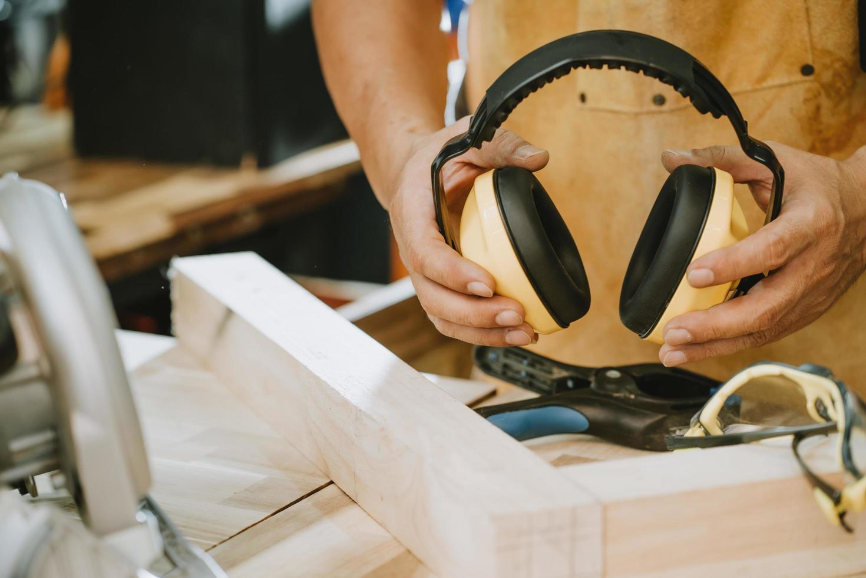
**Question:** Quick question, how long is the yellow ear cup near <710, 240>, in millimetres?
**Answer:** Approx. 103 mm

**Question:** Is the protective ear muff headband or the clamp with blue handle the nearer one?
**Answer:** The protective ear muff headband

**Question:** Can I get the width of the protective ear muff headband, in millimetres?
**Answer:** Approx. 161 mm

